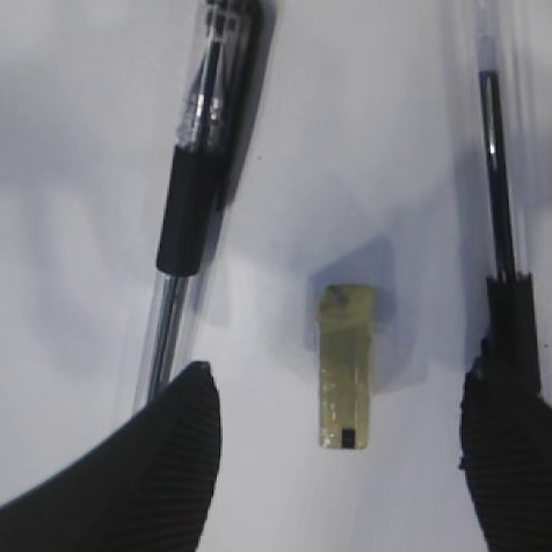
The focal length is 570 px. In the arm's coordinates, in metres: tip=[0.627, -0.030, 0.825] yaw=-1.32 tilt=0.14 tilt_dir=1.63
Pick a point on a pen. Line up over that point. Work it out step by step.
Pen: pixel (195, 197)
Going straight down, the gripper lands at: (338, 366)
Error right in the image ≈ -0.035 m
Error up in the image ≈ 0.032 m
Image right, in the arm's axes = (cos(yaw), sin(yaw)) = (cos(-1.32), sin(-1.32)) = (0.248, -0.969)
Image up, in the arm's axes = (-sin(yaw), cos(yaw)) = (0.969, 0.248)
Move = error right × image right + error up × image up = -0.035 × (0.248, -0.969) + 0.032 × (0.969, 0.248) = (0.022, 0.042) m
Goal = tip + move = (0.627, -0.030) + (0.022, 0.042) = (0.649, 0.012) m
Distance to move = √(0.022² + 0.042²) = 0.047 m
Already lined up (within 0.02 m)? 0.047 ≥ 0.02, so no
